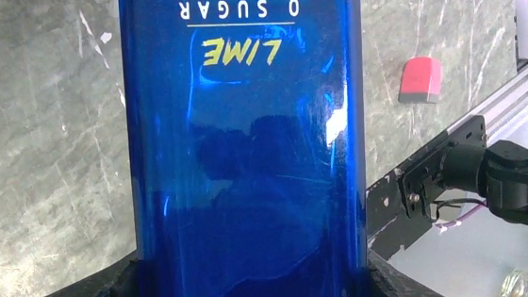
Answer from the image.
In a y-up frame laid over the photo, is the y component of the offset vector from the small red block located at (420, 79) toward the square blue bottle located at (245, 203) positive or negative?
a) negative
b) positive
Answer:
a
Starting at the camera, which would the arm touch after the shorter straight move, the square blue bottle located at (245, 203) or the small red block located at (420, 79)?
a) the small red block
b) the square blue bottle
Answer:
b
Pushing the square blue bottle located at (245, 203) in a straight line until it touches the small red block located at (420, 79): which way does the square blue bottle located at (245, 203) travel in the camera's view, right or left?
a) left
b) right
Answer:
b
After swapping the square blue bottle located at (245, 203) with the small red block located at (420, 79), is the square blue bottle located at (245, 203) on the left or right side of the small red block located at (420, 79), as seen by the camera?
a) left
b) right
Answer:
b
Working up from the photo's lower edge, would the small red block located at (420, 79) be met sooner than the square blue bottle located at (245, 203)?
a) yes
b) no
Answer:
b
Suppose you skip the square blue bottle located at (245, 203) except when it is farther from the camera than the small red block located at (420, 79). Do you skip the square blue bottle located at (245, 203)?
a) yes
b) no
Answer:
a
